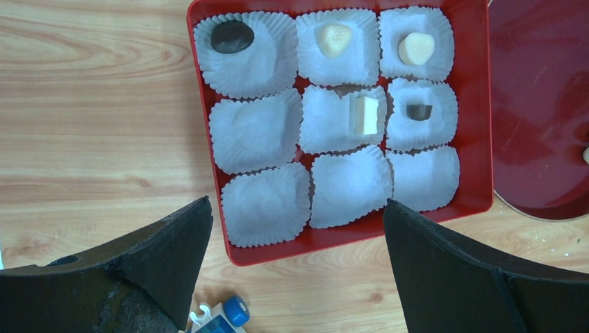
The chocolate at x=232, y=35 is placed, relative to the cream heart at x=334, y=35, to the left in this shot.
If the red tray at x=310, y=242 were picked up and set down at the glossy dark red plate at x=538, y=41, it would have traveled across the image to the right.
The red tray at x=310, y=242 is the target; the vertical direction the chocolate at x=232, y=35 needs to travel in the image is down.
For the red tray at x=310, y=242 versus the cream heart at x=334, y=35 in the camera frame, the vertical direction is down.
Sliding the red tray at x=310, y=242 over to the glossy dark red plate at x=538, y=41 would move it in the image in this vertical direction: up.
